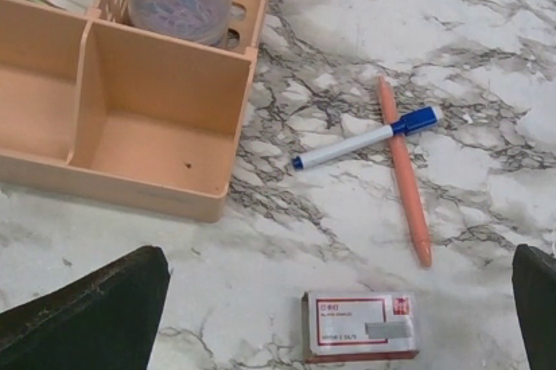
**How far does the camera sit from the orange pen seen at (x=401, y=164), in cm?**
Approx. 40.1 centimeters.

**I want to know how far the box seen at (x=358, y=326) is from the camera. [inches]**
Approx. 13.5 inches.

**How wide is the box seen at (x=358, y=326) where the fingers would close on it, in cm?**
Approx. 3.9 centimeters.

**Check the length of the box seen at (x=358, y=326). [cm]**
Approx. 6.7 centimeters.

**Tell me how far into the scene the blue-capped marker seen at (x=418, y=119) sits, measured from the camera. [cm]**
Approx. 40.2 centimeters.

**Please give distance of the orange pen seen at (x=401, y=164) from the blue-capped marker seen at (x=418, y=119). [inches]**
Approx. 1.3 inches.

